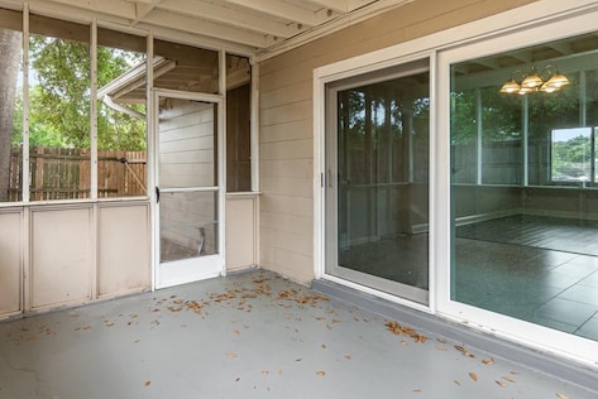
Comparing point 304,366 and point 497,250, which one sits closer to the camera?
point 304,366

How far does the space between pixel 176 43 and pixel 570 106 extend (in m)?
3.85

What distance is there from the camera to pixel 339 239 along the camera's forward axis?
14.8 ft

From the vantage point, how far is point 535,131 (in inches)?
117

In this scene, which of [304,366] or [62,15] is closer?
[304,366]

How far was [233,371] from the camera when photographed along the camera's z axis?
2.61m

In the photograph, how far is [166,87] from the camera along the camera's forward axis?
4444 mm

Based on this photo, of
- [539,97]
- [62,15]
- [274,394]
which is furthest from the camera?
[62,15]

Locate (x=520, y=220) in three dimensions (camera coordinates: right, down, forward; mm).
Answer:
(1611, 161, 3084)

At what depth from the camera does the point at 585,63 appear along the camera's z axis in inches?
109

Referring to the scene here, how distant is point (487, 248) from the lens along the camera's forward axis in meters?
3.24

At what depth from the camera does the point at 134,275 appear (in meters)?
4.21

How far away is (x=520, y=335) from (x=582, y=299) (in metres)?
0.47

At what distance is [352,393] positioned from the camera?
7.91 feet

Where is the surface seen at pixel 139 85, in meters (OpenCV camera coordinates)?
(-1.76, -1.26, 4.28)

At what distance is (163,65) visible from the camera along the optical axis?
14.6 feet

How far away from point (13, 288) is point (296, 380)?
2.78 m

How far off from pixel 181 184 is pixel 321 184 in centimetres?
164

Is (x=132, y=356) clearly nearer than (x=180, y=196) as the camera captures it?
Yes

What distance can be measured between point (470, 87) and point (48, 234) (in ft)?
13.0

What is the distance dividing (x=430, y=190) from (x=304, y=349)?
5.60 feet

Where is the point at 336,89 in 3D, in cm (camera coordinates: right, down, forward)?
(40, -121, 448)

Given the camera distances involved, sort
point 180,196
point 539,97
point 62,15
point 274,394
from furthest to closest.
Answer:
point 180,196
point 62,15
point 539,97
point 274,394
